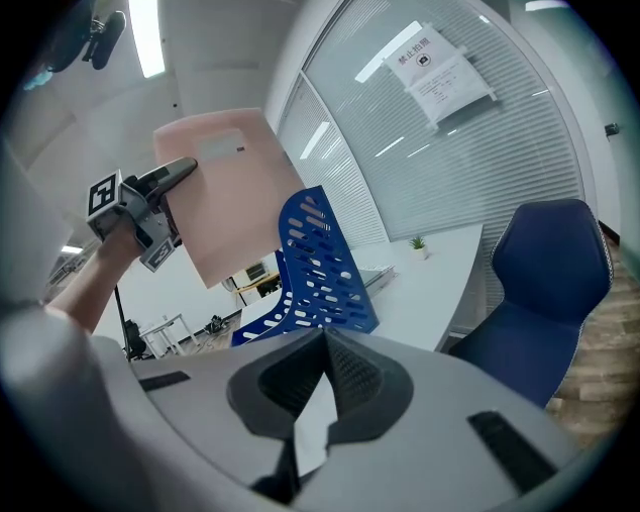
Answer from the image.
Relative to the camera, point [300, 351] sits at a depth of 78 mm.
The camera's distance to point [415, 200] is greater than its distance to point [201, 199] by 510 mm.
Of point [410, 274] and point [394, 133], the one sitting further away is point [394, 133].
